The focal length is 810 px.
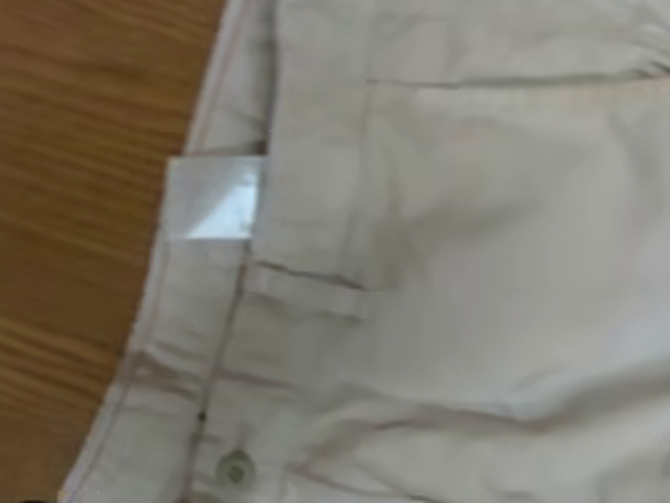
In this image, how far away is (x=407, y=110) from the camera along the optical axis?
1.217 feet

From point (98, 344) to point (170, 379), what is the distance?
0.035 meters

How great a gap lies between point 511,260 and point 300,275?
9.7 centimetres

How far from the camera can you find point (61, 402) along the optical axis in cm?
38.2

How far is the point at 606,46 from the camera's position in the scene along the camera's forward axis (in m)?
0.365

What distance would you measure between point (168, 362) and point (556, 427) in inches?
7.11

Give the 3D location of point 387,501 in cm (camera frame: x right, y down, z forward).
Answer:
(2.5, 11.6, 37.4)

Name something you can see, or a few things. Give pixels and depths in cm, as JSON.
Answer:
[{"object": "white label", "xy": [215, 207], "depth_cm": 37.6}, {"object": "button", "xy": [235, 466], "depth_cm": 37.8}]

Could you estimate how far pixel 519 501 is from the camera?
0.370m

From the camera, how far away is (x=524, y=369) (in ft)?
1.211

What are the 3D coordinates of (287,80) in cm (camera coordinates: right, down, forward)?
(-2.0, -7.7, 37.4)

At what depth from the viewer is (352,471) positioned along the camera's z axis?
1.230 ft

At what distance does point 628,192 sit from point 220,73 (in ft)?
0.639

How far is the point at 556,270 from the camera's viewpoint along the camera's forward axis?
367 millimetres

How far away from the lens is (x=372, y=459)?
0.374 metres
